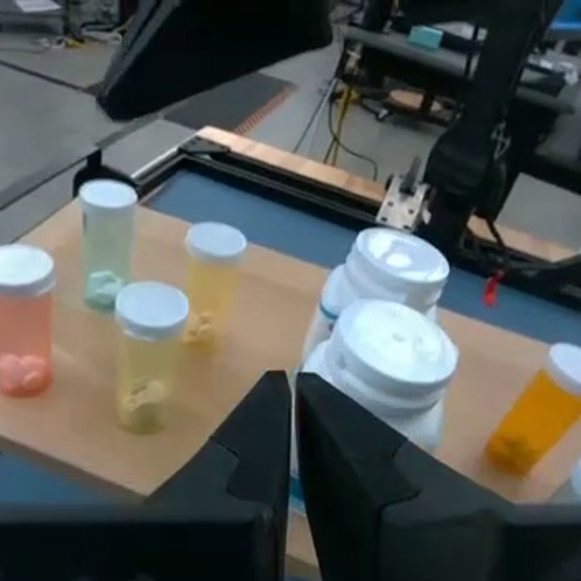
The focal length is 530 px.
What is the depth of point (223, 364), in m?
0.257
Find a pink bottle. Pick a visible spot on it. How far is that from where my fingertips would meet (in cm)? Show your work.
Where the fingertips would meet: at (294, 394), depth ≈ 11.0 cm
Pink bottle: at (15, 265), depth ≈ 19.9 cm
Ahead = object depth - fingertip depth = 19.9 - 11.0 = 8.9 cm
Right of the fingertips ≈ -9.6 cm
Down from the fingertips ≈ -3.2 cm
Distance = √(ahead² + right² + down²) = √(8.9² + (-9.6)² + (-3.2)²) = 13.5 cm
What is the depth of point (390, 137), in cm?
315.9
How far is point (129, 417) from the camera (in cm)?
21.3
